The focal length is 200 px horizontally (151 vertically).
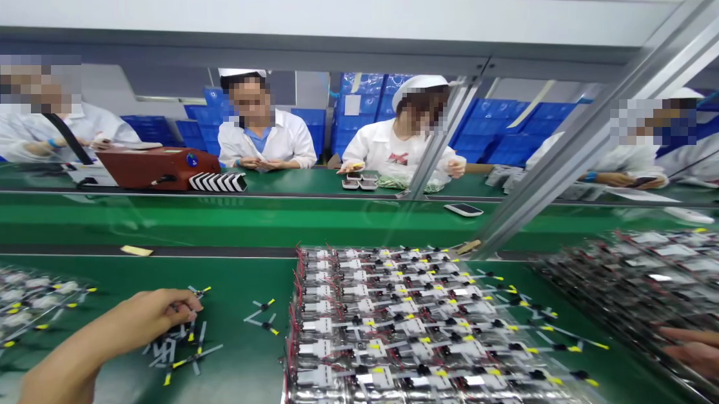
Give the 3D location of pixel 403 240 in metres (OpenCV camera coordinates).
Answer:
(0.196, 0.244, 0.999)

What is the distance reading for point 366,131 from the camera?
1.054 meters

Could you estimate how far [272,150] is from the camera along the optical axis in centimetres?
102.9

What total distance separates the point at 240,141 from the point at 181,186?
20.96 inches

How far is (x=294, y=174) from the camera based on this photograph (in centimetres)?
122.9

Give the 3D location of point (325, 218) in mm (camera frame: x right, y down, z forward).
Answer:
(-224, 139, 1280)

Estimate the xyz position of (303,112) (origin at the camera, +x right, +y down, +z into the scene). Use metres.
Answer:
(-0.866, -1.782, 3.121)

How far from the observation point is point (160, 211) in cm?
74.7

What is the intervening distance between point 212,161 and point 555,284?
114.6 centimetres

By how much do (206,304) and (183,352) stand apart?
82mm

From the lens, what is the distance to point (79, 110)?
0.658 metres

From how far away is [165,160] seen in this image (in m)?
0.542

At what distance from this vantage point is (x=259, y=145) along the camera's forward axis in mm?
1038

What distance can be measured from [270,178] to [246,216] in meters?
0.342

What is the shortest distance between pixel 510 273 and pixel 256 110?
1.087 metres

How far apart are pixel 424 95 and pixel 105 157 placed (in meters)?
1.105

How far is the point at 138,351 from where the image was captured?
19.7cm

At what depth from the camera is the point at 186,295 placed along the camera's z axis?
0.755 feet
